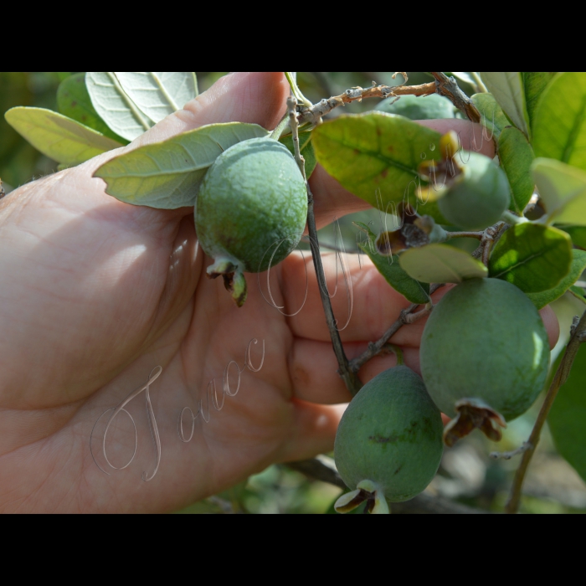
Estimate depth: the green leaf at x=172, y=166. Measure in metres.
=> 0.220m
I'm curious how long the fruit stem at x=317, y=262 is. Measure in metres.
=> 0.094m
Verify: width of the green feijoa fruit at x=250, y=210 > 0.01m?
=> yep
